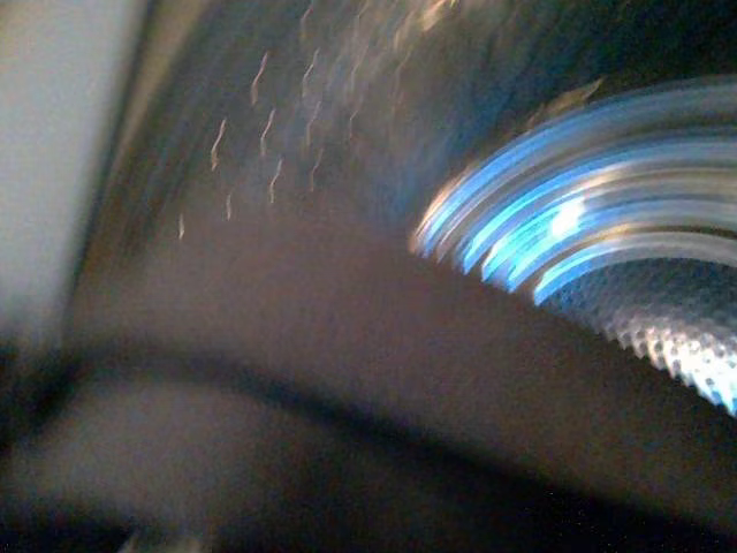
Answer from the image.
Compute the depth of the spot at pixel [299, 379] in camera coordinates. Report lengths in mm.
67
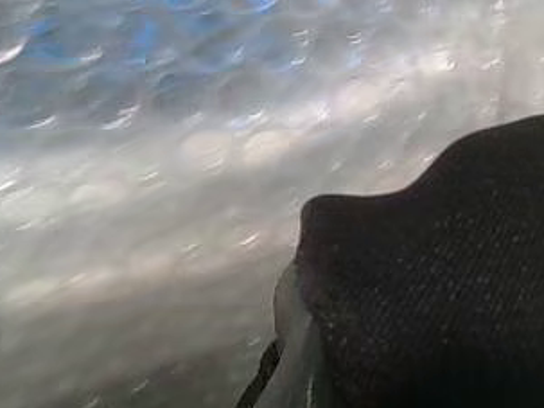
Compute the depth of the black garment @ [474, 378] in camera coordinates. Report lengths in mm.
58
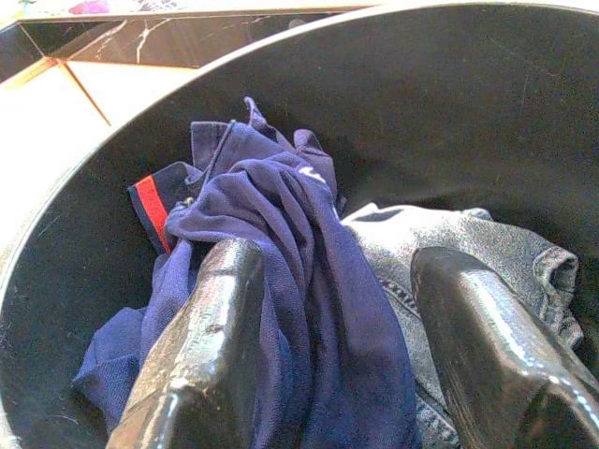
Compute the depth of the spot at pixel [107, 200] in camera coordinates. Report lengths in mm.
214
